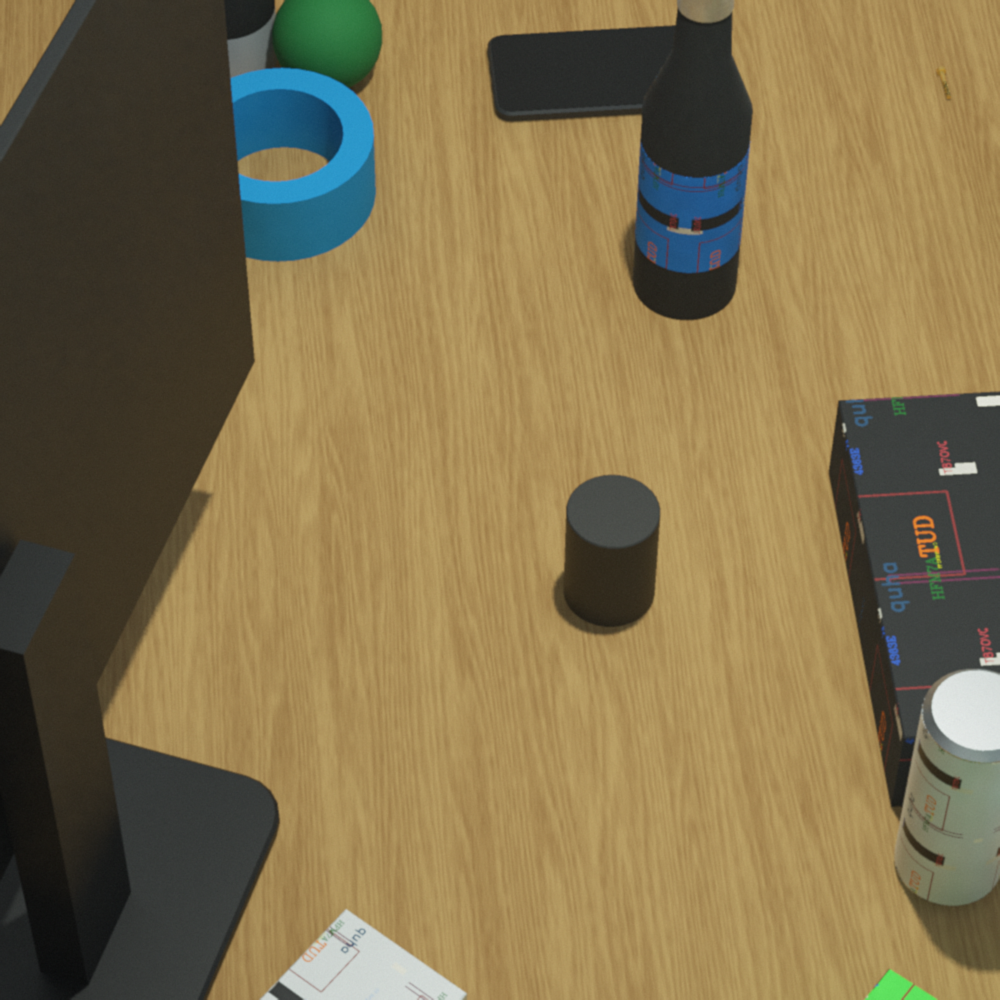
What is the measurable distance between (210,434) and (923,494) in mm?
371

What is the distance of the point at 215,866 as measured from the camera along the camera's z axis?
152.7cm

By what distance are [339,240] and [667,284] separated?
0.646 ft

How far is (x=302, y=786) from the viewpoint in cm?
156.9

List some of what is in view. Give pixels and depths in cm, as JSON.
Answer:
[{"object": "phone", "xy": [575, 72], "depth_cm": 188.5}, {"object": "ball", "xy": [328, 38], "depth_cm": 183.4}]

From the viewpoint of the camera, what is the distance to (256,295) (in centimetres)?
177.9

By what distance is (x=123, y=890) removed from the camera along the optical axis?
4.933 feet

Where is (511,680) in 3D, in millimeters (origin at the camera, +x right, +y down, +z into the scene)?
(6, 94, 1611)

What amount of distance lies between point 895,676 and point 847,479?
0.140 metres

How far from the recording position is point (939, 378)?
1.742 metres

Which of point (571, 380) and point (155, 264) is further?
point (571, 380)

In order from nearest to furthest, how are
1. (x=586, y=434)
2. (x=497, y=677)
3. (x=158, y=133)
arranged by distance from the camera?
(x=158, y=133) < (x=497, y=677) < (x=586, y=434)

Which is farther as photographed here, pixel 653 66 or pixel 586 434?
pixel 653 66

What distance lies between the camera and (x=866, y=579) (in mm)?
1595

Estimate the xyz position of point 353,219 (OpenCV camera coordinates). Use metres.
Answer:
(-0.085, -0.163, 1.799)

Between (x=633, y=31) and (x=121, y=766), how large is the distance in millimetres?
609

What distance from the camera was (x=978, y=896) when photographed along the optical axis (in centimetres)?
152.0

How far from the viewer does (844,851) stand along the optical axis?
5.072 ft
